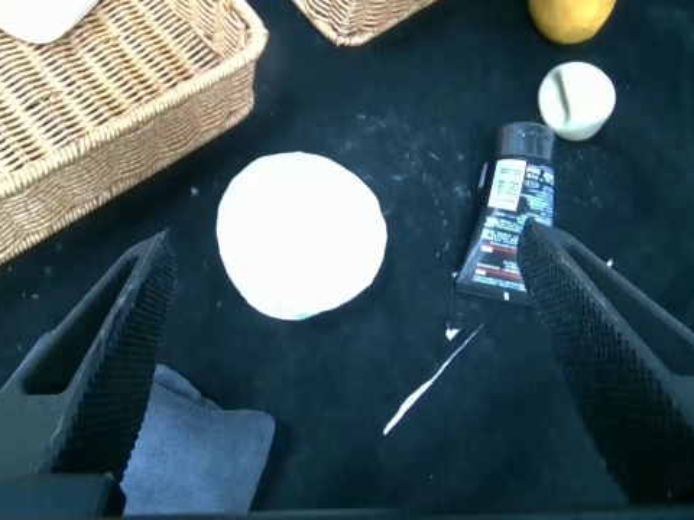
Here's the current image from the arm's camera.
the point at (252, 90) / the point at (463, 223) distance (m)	0.182
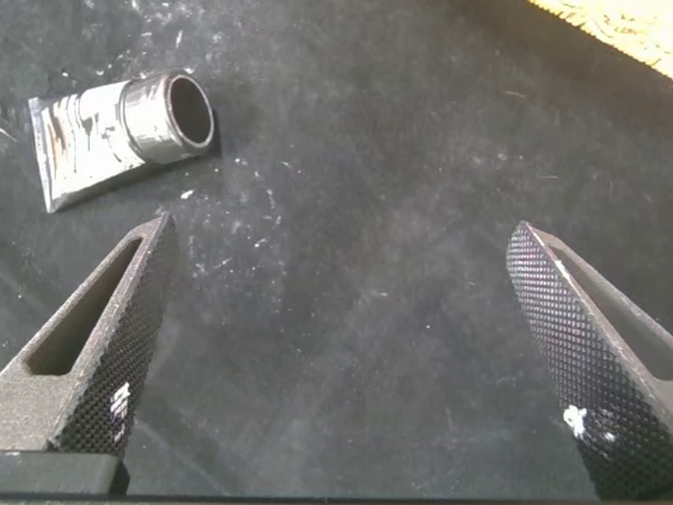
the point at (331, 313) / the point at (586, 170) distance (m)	0.157
